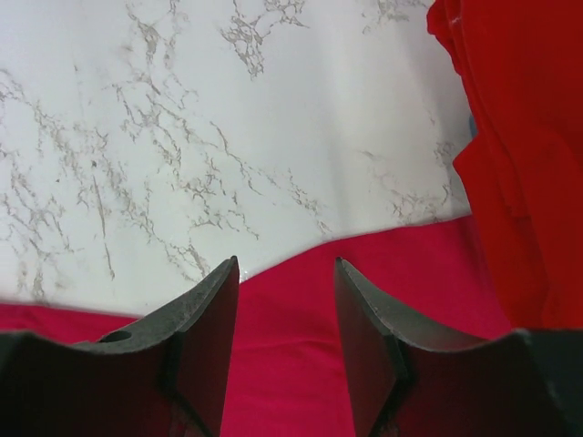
Question: Is it the case that the spot at pixel (497, 233) is closer to the camera than the spot at pixel (103, 305)? Write 1 for yes and 0 for no.
Answer: 1

Question: Next: the spot at pixel (553, 263) or the spot at pixel (322, 70), which is closer to the camera?
Answer: Of the spot at pixel (553, 263) and the spot at pixel (322, 70), the shallower in depth is the spot at pixel (553, 263).

Question: Camera-to-spot at pixel (338, 37) range?
Answer: From the lens, the spot at pixel (338, 37) is about 0.263m away.

Question: Give the 3D distance separating the spot at pixel (103, 305) and the spot at pixel (145, 106).
Answer: The vector from the spot at pixel (103, 305) to the spot at pixel (145, 106) has a length of 0.168m.

